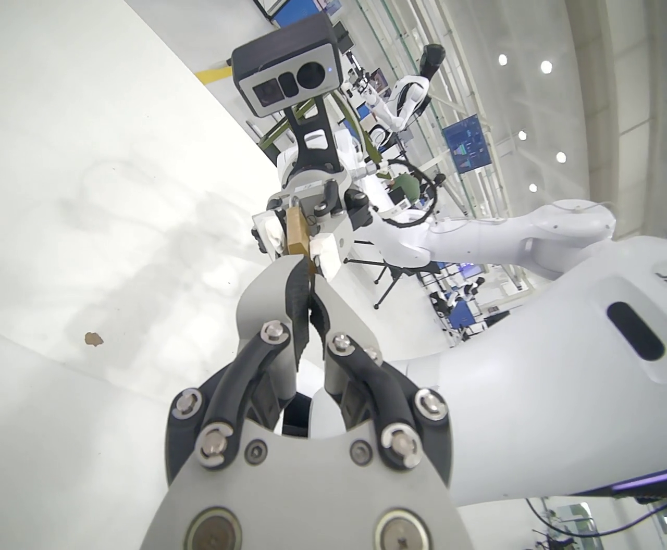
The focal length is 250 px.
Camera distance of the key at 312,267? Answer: 0.4 ft
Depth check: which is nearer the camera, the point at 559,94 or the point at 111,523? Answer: The point at 111,523
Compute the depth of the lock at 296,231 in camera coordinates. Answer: 0.4 ft
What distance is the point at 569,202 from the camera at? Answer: 1.3 ft
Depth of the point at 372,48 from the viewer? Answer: 14.8 ft
